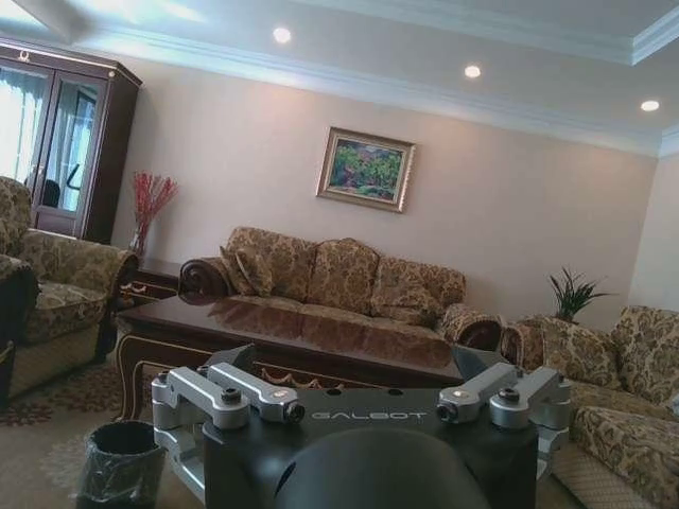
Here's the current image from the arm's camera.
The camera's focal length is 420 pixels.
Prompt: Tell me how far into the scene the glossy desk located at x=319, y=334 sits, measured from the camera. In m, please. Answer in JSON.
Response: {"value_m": 2.010}

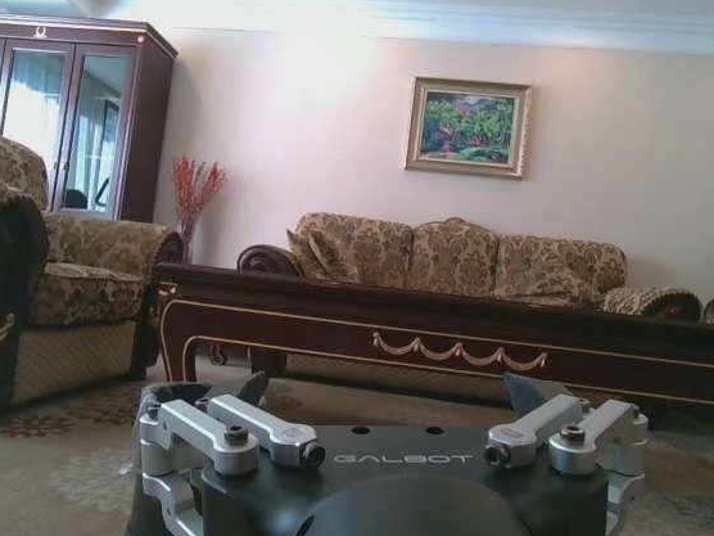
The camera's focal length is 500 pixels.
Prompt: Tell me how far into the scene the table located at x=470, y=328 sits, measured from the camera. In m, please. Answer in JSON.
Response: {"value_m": 1.319}

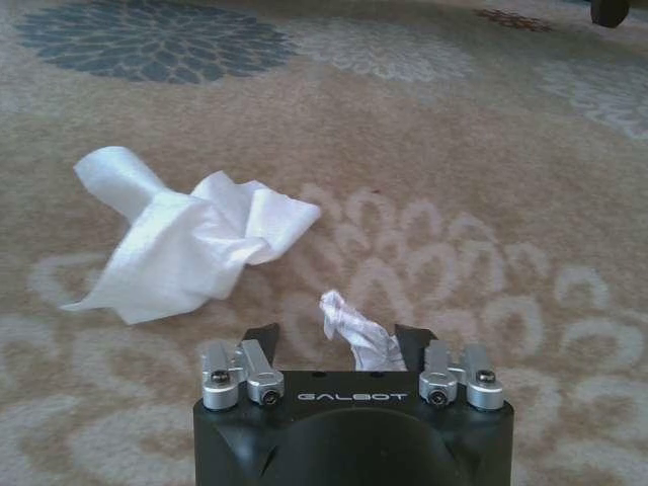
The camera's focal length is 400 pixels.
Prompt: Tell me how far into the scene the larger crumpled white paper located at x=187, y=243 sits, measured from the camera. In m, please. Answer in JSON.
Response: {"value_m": 0.211}

